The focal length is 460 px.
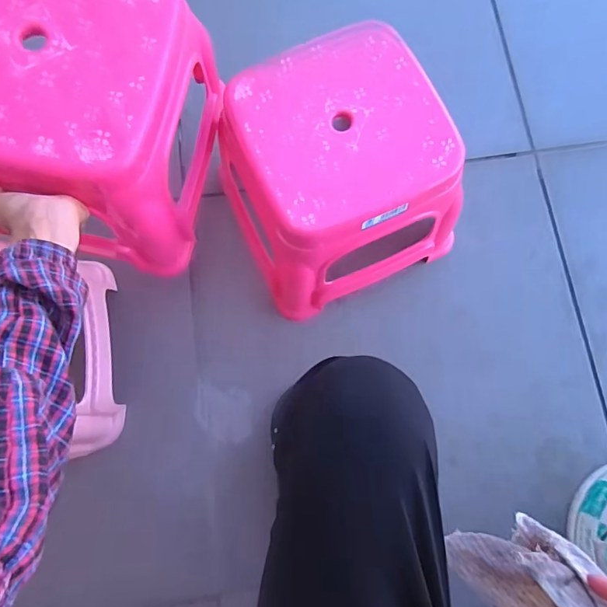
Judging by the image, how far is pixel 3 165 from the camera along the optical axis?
0.397 metres

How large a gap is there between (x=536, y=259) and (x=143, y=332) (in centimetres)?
63.9

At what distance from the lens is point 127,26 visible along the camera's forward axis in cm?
40.4

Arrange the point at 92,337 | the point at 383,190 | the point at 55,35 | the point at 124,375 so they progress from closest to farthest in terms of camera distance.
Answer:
the point at 55,35 → the point at 383,190 → the point at 92,337 → the point at 124,375

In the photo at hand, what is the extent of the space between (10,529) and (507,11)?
0.980 meters

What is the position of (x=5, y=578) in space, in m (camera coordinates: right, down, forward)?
(-0.137, 0.125, 0.215)

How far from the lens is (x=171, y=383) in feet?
2.362

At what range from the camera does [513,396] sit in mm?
716

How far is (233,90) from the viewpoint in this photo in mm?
516

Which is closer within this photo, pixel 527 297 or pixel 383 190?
pixel 383 190

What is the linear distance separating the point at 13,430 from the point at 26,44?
0.336m

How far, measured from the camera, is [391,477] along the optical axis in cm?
27.1

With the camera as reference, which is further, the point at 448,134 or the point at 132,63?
the point at 448,134

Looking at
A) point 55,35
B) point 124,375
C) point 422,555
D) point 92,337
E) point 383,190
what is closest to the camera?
point 422,555

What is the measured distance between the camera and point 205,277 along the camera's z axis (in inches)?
28.66

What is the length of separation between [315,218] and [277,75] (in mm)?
180

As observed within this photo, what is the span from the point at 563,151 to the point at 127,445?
32.72 inches

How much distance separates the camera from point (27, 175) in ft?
1.355

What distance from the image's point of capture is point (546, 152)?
736 millimetres

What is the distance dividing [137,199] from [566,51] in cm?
77.3

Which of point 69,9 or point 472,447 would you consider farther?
point 472,447

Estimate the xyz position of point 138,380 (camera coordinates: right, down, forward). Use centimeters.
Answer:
(-25.8, 11.9, 71.8)

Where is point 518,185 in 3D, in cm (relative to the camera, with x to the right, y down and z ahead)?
(35.5, -19.6, 74.4)
